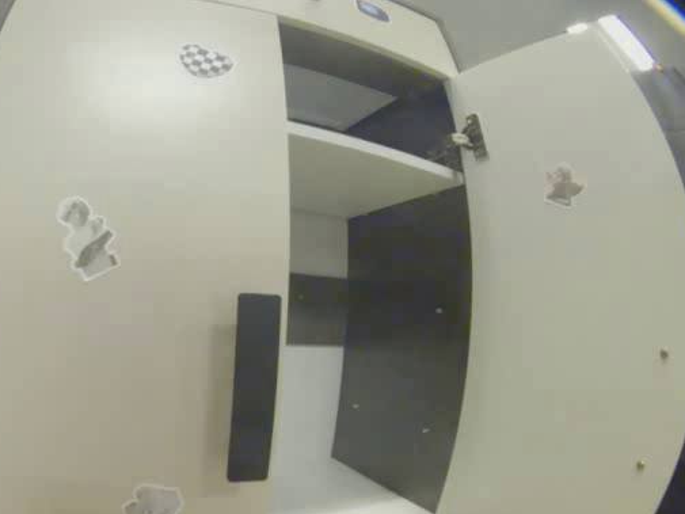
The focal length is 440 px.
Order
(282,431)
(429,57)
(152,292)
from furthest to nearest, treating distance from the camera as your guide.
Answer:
1. (282,431)
2. (429,57)
3. (152,292)

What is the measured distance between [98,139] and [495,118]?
1.403ft

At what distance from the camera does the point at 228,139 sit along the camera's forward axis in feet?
1.107

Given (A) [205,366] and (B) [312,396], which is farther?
(B) [312,396]

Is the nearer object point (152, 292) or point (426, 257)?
point (152, 292)

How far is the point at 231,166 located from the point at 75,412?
0.804 ft

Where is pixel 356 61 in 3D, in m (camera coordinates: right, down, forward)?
(0.042, -0.281, 0.510)

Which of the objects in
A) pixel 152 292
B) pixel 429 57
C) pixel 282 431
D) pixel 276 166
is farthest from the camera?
pixel 282 431

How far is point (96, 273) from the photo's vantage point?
26.2 cm

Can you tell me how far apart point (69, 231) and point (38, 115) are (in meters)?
0.114

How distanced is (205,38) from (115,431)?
0.395 m

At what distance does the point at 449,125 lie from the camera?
1.780 ft

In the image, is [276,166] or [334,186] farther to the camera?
[334,186]

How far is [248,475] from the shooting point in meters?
0.264

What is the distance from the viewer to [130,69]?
0.306 metres

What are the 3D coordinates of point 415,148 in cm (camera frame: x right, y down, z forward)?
(11.2, -17.2, 59.4)

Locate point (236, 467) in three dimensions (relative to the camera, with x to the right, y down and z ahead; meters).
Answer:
(-0.065, 0.164, 0.261)

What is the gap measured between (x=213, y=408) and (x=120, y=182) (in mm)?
205

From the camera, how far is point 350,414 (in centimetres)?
67.0

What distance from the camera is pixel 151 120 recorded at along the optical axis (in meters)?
0.306

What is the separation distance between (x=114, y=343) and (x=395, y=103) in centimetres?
55.8

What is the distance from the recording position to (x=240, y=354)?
27.4 centimetres

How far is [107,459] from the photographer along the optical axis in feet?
0.788
